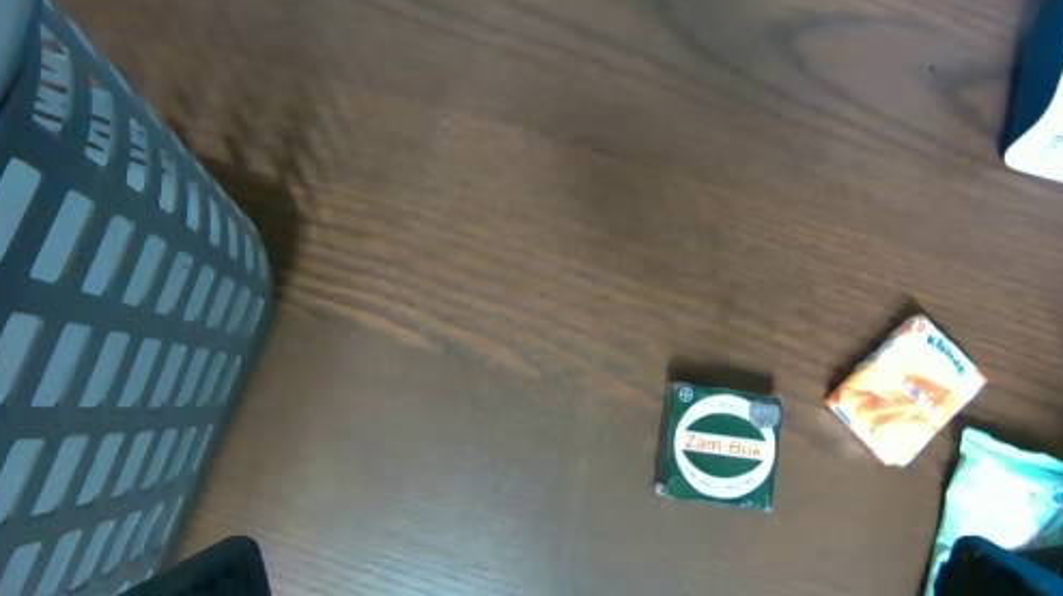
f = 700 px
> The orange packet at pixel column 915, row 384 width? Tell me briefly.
Maybe 7.5 centimeters.
